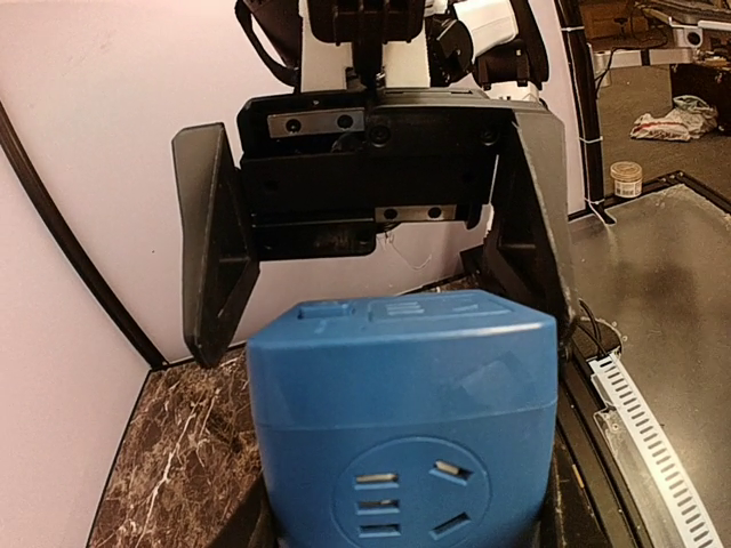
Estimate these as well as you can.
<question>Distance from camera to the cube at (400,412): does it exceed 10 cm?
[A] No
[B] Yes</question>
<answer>[A]</answer>
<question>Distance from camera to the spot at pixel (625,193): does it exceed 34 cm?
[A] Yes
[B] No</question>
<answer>[A]</answer>
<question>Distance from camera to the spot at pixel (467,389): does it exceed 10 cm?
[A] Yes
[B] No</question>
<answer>[B]</answer>
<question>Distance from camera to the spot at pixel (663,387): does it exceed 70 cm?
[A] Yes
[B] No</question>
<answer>[B]</answer>
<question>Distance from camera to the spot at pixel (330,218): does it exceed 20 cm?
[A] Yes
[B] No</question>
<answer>[B]</answer>
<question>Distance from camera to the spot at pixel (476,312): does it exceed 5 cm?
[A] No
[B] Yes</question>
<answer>[B]</answer>
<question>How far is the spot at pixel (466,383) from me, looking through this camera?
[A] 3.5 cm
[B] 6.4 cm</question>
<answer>[B]</answer>
